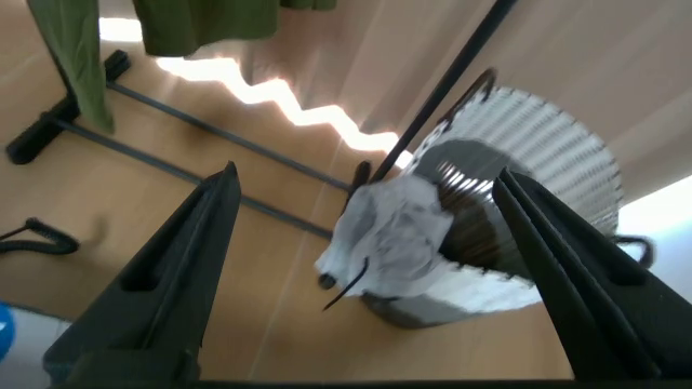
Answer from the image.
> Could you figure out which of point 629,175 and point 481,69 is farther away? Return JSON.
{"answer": "point 629,175"}
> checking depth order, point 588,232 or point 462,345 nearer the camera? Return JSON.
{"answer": "point 588,232"}
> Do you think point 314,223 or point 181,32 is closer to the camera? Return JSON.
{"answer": "point 181,32"}
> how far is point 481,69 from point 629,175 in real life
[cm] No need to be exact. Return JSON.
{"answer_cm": 57}
